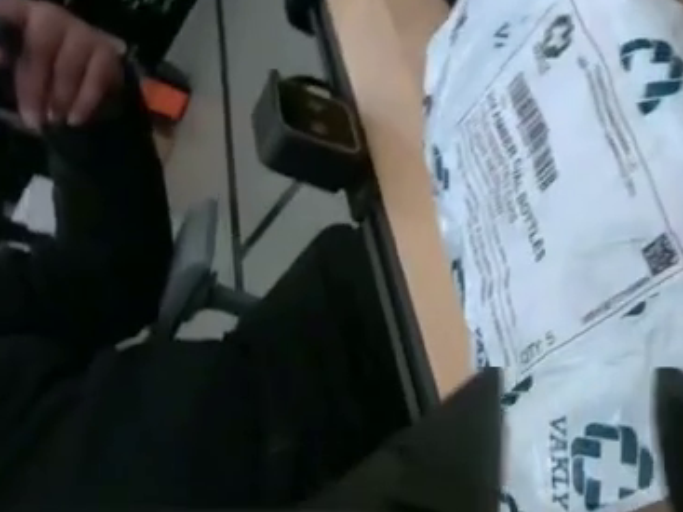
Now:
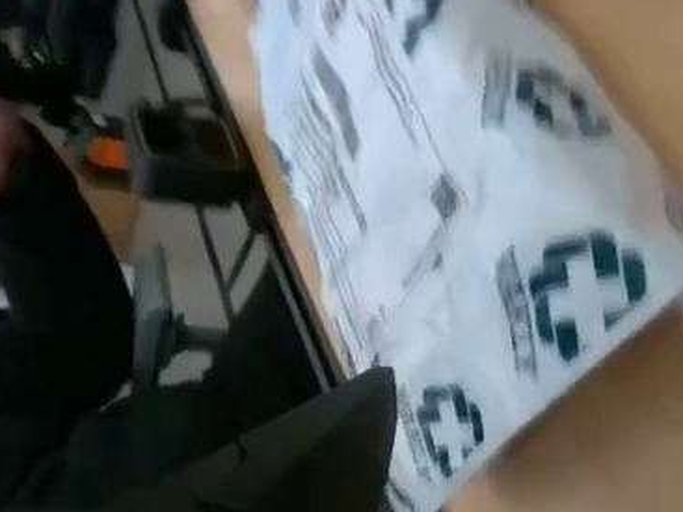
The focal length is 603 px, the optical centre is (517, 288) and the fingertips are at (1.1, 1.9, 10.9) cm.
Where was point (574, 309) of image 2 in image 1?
out of view
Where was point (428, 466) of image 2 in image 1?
[569, 495]
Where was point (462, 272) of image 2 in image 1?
[665, 326]
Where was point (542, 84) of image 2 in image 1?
out of view
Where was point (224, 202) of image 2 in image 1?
[333, 186]
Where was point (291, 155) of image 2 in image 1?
[454, 165]
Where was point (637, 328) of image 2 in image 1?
out of view
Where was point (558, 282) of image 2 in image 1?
out of view
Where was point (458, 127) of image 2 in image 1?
out of view
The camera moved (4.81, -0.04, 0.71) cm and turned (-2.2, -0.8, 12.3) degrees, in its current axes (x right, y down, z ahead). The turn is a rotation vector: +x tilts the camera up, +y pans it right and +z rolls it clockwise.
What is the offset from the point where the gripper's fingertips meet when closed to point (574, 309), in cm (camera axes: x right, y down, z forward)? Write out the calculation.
In image 1: out of view, so can't triangulate
Estimated depth ≈ 11.3 cm
Right of the camera = (x − centre x) × depth ÷ focal length = (574 − 517) × 11.3 ÷ 603 = 1.1 cm
Down from the camera = (y − centre y) × depth ÷ focal length = (309 − 288) × 11.3 ÷ 603 = 0.4 cm
Offset = (right, down, depth) − fingertips = (1.1, 0.4, 11.3) − (1.1, 1.9, 10.9) = (0.0, -1.5, 0.4) cm
Between the fingers? maybe
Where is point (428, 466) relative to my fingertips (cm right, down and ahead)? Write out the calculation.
In image 1: (569, 495)
Lens distortion: small
Without the rotation = (569, 495) rotated by (2.2, 0.8, -12.3) degrees = (617, 453)
Shift in x = 617 − 428 = 189 px
Pixels from centre = 617 − 517 = 100 px
Depth = (focal length × move right − pixels from centre × move ahead) ÷ shift = (603 × 4.81 − 100 × 0.71) ÷ 189 = (2900.43 − 71) ÷ 189 = 2829.43 ÷ 189 = 15.0 cm
Right of the camera = (x − centre x) × depth ÷ focal length = (428 − 517) × 15.0 ÷ 603 = -2.2 cm
Down from the camera = (y − centre y) × depth ÷ focal length = (466 − 288) × 15.0 ÷ 603 = 4.4 cm
Offset = (right, down, depth) − fingertips = (-2.2, 4.4, 15.0) − (1.1, 1.9, 10.9) = (-3.3, 2.5, 4.1) cm
Between the fingers? no
